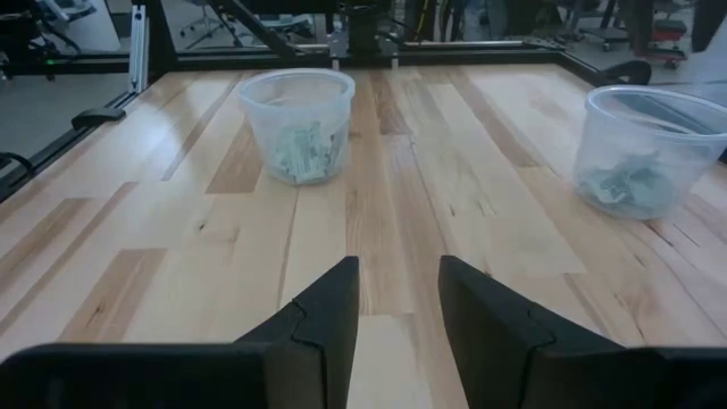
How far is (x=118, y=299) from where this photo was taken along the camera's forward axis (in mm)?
248

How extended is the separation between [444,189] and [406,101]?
23.0 cm

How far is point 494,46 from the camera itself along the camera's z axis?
72.6cm

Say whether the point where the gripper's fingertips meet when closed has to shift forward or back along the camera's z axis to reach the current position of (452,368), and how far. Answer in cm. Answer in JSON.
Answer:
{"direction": "forward", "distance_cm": 10.0}

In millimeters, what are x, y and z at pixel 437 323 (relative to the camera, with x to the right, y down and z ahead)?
(46, 75, 234)

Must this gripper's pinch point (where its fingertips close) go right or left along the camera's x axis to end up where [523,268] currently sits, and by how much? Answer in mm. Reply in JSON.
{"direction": "right", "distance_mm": 106}

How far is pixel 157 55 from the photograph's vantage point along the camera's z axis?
2.115 feet

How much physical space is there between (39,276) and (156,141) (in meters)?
0.22

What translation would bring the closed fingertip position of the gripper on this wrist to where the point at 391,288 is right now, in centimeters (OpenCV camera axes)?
(0.8, 3.9, 14.8)

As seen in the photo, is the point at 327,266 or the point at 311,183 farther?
the point at 311,183

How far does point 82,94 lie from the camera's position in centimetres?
58.2

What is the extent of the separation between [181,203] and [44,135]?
10.61 inches

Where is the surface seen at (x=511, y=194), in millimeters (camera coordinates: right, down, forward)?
(139, -10, 348)

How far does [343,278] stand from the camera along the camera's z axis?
88 millimetres

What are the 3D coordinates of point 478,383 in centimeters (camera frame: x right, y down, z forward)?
(2.4, 3.8, 7.8)

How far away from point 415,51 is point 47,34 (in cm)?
70.4

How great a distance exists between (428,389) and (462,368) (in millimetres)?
129

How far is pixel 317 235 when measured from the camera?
302mm

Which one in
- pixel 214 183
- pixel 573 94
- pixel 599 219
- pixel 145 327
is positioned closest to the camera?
pixel 145 327

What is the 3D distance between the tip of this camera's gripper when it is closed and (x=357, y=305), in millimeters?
21

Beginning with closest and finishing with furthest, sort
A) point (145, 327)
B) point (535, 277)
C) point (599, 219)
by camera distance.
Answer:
point (145, 327) < point (535, 277) < point (599, 219)

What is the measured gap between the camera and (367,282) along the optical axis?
10.29 inches

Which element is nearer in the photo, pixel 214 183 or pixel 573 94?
pixel 214 183

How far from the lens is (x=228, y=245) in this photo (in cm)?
29.2

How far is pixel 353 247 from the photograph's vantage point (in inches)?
11.45

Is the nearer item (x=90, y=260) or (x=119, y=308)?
(x=119, y=308)

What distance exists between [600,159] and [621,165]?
0.050ft
